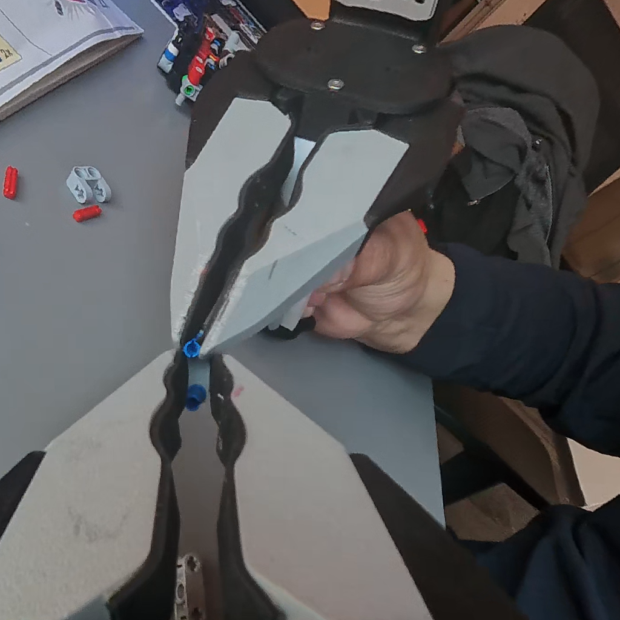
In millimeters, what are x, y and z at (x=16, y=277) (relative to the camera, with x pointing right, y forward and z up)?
(-109, 167, 13)

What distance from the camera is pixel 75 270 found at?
191mm

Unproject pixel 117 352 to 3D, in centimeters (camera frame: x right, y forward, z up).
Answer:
(-7.8, 18.3, -1.7)

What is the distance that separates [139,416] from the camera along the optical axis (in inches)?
3.79

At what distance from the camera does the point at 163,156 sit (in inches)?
11.58

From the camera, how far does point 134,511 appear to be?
0.237 feet

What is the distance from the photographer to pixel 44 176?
0.690ft

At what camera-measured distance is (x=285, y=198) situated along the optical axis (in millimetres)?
197

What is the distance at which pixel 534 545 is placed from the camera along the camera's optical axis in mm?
334

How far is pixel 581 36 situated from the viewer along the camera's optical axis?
1290mm

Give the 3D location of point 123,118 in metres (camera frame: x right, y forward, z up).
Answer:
(-0.109, 0.285, 0.106)

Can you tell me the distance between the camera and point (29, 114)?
0.744 feet
